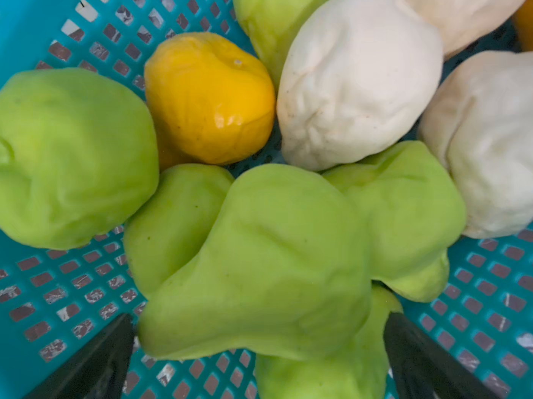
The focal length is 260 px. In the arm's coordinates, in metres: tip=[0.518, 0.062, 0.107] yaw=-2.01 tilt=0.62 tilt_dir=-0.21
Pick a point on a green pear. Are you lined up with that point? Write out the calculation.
Green pear: pixel (255, 272)
Spot straight below the gripper: (259, 326)
Gap right in the image: about 0.002 m
Gap up in the image: about 0.022 m
Image right, in the arm's axes = (cos(yaw), sin(yaw)) = (cos(-2.01), sin(-2.01)) = (-0.425, -0.905)
Image up, in the arm's axes = (-sin(yaw), cos(yaw)) = (0.905, -0.425)
Move = gap right * image right + gap up * image up = 0.002 * (-0.425, -0.905) + 0.022 * (0.905, -0.425) = (0.019, -0.011) m
Goal = tip + move = (0.518, 0.062) + (0.019, -0.011) = (0.537, 0.051) m
Distance to move = sqrt(0.019^2 + (-0.011)^2) = 0.022 m
Lined up (within 0.02 m)? 0.022 >= 0.02, so no
